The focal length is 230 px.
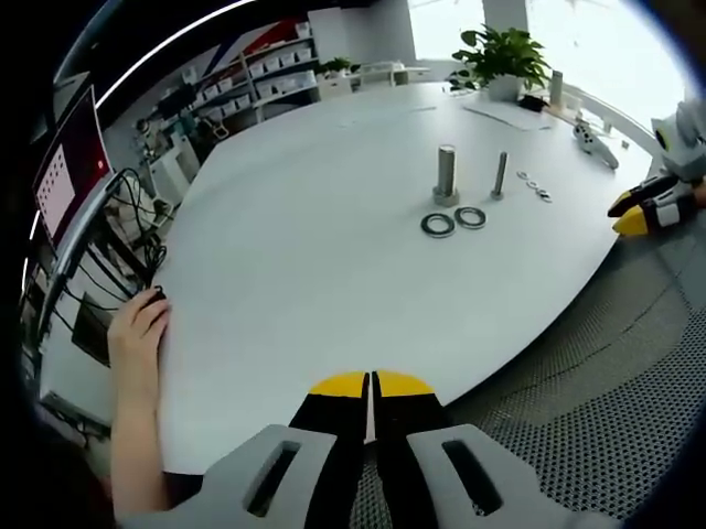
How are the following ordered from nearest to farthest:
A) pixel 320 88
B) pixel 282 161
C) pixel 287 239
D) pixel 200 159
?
1. pixel 287 239
2. pixel 282 161
3. pixel 320 88
4. pixel 200 159

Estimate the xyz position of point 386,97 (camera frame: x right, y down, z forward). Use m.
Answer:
(0.080, -0.650, 0.715)

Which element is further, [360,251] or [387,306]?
[360,251]

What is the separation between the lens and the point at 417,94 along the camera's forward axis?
71.9 cm

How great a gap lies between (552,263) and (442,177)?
0.485 ft

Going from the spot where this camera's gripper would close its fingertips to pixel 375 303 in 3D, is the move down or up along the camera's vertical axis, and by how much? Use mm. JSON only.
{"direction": "up", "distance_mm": 21}

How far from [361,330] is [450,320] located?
0.07m

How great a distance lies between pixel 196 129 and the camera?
9.143 feet

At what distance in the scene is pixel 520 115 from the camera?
19.62 inches

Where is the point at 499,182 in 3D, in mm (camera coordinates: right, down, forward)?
(157, -101, 229)

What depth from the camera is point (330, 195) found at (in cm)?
30.1

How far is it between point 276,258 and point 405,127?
0.41 m

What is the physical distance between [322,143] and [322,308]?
397 millimetres

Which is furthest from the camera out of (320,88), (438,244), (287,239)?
(320,88)

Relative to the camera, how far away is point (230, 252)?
26.7cm

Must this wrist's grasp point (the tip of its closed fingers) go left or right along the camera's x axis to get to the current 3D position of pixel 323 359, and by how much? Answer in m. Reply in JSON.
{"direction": "left", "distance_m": 0.029}

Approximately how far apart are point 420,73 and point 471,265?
3447mm

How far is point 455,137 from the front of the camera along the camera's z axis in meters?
0.38

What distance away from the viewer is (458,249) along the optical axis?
20.9cm

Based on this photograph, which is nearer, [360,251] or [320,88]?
[360,251]

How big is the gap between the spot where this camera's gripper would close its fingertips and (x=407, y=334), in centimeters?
5.5

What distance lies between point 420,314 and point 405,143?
0.34 metres

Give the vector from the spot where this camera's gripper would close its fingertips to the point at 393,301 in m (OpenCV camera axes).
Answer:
(0.025, -0.023, 0.063)

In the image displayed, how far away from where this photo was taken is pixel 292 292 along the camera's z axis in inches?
8.28

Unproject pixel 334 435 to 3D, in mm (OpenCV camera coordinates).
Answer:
(-10, 54, 60)

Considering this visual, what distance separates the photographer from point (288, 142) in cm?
50.8
